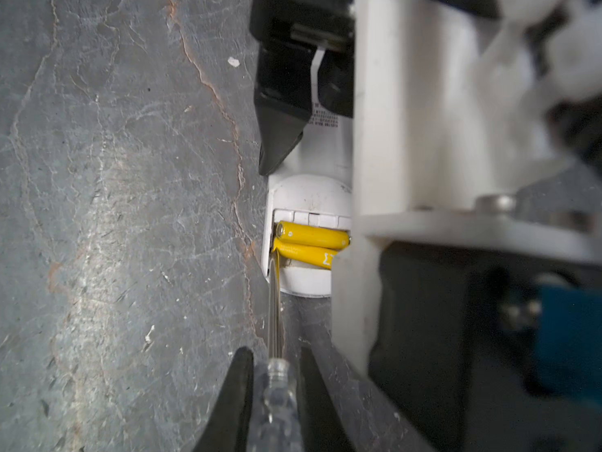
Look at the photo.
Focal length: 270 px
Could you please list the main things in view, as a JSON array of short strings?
["yellow batteries", "white battery-powered device", "screwdriver", "black gripper fingers", "white and black robot parts", "scuffed grey surface"]
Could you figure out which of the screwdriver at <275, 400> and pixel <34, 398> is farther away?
pixel <34, 398>
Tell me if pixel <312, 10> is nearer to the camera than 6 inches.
yes
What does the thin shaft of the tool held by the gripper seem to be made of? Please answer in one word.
Metal
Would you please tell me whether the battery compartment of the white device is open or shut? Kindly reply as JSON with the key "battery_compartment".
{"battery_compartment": "open"}
